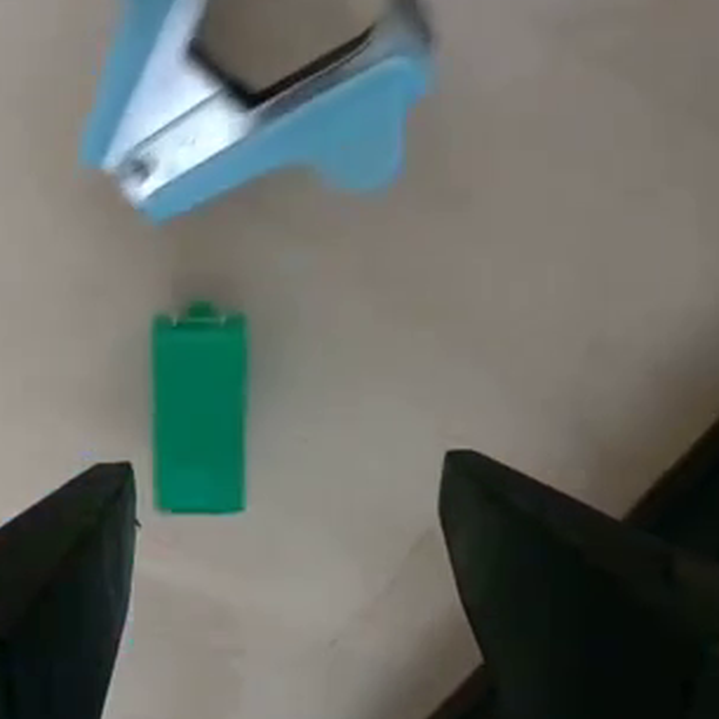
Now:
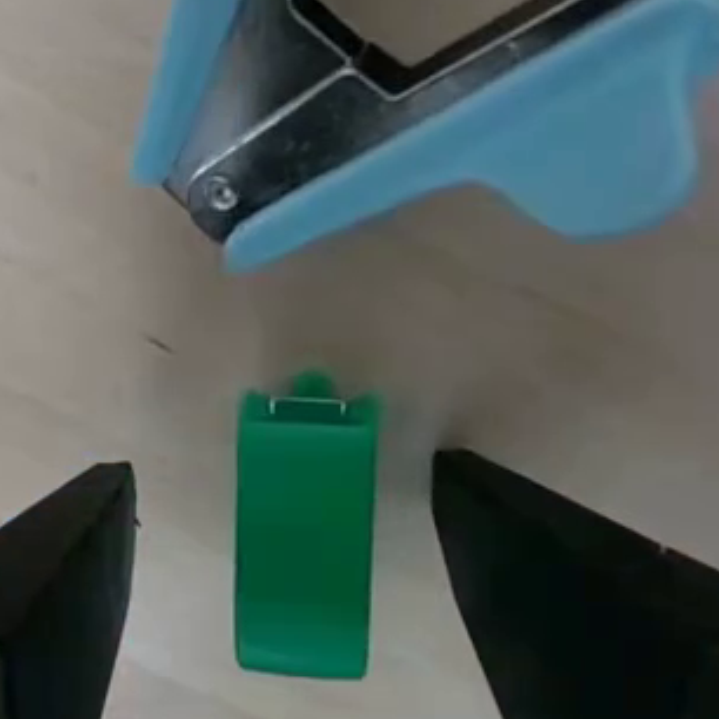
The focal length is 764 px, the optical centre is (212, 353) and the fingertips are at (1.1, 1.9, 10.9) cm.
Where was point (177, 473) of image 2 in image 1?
[100, 369]
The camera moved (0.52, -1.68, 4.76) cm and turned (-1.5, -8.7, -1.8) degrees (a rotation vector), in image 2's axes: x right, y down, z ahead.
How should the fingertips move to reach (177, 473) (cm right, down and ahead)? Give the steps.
In image 1: (100, 369)
Lens distortion: small
Corrected for the turn = (100, 369) rotated by (1.5, 8.7, 1.8) degrees = (217, 347)
Shift in y = 347 - 473 = -126 px
Pixels from centre = 347 - 353 = -6 px
Depth = (focal length * move down - pixels from centre * move ahead) / shift = (764 * (-1.68) - (-6) * 4.76) / (-126) = (-1283.52 - (-28.56)) / (-126) = -1254.96 / (-126) = 10.0 cm
Right of the camera = (x - centre x) * depth / focal length = (177 - 212) * 10.0 / 764 = -0.5 cm
Down from the camera = (y - centre y) * depth / focal length = (473 - 353) * 10.0 / 764 = 1.6 cm
Offset = (right, down, depth) - fingertips = (-0.5, 1.6, 10.0) - (1.1, 1.9, 10.9) = (-1.6, -0.3, -0.9) cm
Between the fingers? yes
